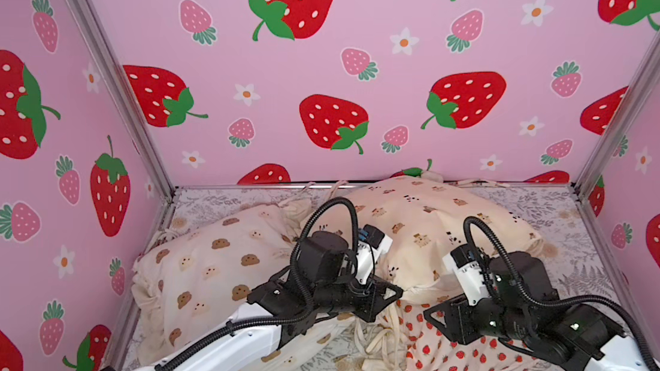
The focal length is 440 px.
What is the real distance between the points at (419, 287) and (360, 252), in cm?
15.0
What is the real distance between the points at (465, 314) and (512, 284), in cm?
13.7
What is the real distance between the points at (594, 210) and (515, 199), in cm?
23.4
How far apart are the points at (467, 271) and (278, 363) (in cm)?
42.7
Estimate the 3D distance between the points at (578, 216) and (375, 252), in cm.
75.8
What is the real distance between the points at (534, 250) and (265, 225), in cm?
61.6
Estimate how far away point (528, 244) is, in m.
0.89
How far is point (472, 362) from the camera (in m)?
0.88
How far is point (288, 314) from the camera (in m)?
0.57
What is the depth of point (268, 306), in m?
0.59
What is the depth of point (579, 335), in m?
0.53
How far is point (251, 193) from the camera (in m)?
1.24
